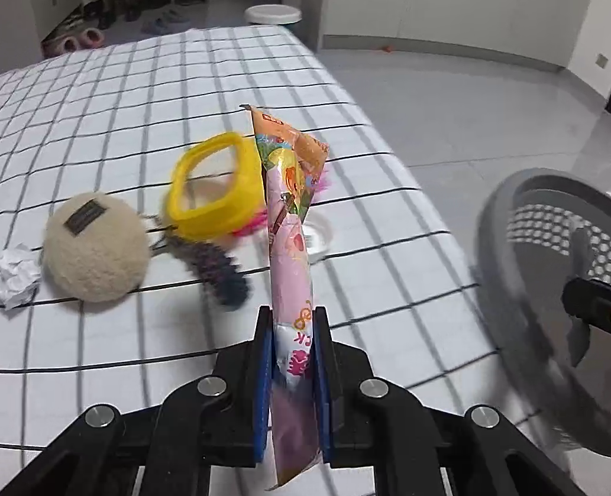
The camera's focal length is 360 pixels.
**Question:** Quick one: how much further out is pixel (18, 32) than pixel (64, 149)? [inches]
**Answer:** 36.7

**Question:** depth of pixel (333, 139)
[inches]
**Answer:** 12.3

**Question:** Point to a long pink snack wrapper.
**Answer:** (289, 256)

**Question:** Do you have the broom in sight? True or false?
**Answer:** False

